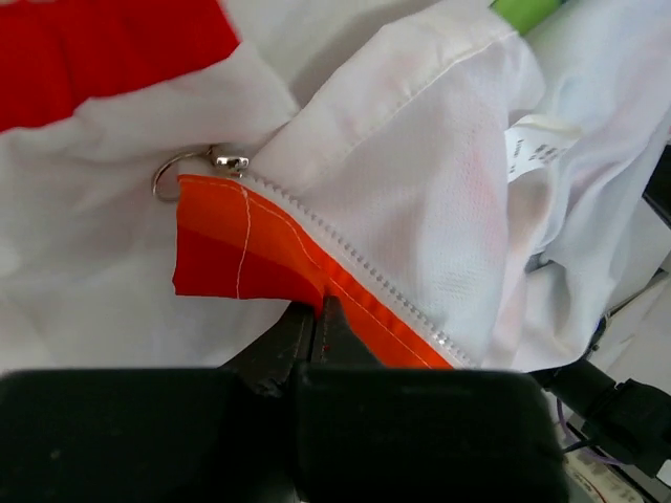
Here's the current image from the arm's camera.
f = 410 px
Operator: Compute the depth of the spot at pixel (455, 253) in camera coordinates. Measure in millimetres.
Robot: Roughly 151 millimetres.
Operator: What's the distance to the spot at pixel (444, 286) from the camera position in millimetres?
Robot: Roughly 152 millimetres from the viewpoint.
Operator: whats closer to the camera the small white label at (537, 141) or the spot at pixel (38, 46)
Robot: I'd say the spot at pixel (38, 46).
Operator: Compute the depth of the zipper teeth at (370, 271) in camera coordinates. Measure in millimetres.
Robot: The zipper teeth at (370, 271) sits about 143 millimetres away.
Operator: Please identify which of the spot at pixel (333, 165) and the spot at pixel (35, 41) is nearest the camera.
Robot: Looks like the spot at pixel (35, 41).
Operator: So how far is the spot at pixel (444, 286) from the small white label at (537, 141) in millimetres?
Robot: Just about 76 millimetres.
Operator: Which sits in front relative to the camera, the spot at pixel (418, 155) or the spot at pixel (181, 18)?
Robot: The spot at pixel (181, 18) sits closer.
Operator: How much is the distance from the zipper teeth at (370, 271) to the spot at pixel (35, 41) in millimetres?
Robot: Around 110 millimetres, point to point.
